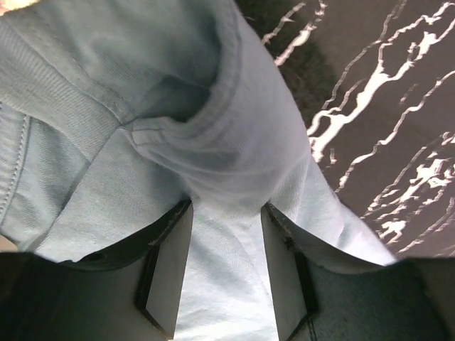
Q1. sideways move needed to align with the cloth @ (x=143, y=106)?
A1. Left 1.5 in

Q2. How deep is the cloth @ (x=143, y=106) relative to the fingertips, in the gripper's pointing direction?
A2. Approximately 1.1 in

